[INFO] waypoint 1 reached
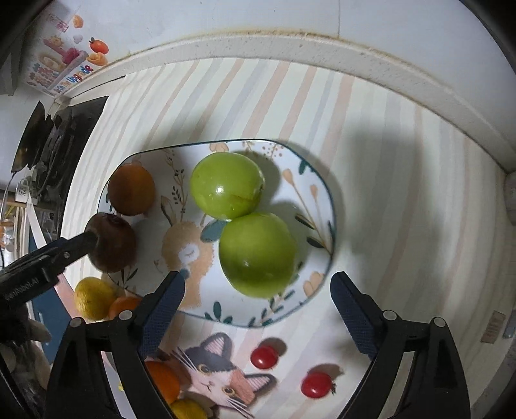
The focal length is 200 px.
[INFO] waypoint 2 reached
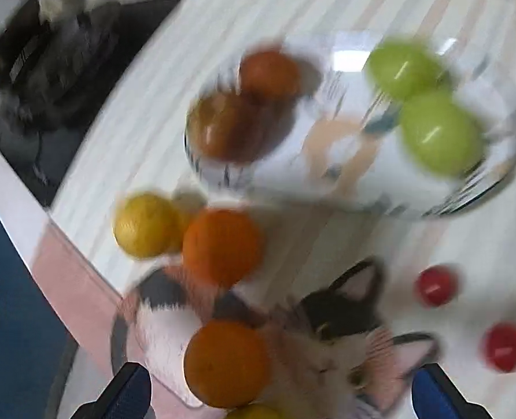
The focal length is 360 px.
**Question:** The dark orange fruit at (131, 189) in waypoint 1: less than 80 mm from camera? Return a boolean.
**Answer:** False

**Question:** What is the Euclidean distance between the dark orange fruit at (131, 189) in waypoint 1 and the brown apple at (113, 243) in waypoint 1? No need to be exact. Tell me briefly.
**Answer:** About 55 mm.

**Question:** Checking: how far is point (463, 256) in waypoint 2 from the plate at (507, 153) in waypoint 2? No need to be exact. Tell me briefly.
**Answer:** 78 mm or so.

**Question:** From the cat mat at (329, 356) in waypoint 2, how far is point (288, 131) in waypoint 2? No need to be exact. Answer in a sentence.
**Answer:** I get 187 mm.

